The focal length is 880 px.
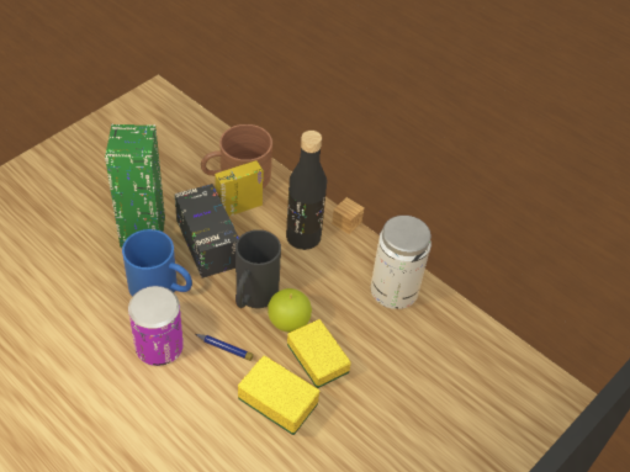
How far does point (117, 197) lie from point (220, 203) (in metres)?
0.173

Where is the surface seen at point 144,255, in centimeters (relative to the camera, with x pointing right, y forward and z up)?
(-27.5, 141.1, -3.2)

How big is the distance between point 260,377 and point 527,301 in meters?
1.221

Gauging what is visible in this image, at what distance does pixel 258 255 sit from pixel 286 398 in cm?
25.3

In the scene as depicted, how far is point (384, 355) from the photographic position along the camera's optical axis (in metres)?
1.357

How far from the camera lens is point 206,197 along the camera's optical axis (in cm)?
144.8

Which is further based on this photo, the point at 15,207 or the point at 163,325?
the point at 15,207

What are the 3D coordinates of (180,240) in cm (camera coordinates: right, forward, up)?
(-22.7, 147.6, -0.8)

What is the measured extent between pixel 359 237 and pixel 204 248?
0.281m

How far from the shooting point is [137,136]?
132.1 centimetres

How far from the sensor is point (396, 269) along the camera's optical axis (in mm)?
1332

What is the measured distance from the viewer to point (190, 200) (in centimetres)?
144.2

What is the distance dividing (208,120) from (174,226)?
0.272 m

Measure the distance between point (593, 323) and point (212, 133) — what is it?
3.856ft

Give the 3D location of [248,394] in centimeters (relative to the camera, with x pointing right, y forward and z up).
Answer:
(-9.5, 126.0, -22.8)

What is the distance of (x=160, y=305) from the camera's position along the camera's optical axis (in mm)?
1256

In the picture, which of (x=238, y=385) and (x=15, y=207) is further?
(x=15, y=207)

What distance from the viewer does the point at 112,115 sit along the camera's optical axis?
1665 mm

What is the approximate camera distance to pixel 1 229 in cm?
146.7

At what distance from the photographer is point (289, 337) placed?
1333 mm
